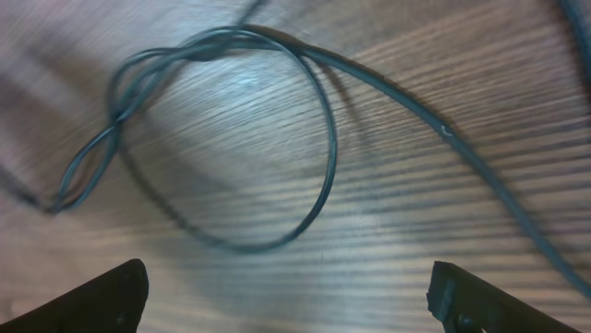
**the point at [491, 84] further than 18 centimeters from cam
Return a boolean.**
false

**Which one is closer to the lens, the point at [340, 269] or the point at [191, 221], in this image?**
the point at [340, 269]

**Who's closer to the camera, the point at [551, 108] or the point at [30, 125]?**
the point at [551, 108]

**Can you tell if the point at [524, 313] is closer to the camera than the point at [576, 302]? Return a boolean.**
true

**Measure the straight-line distance from the point at [340, 269] to the point at [551, 108]. [cm]**
11 centimeters

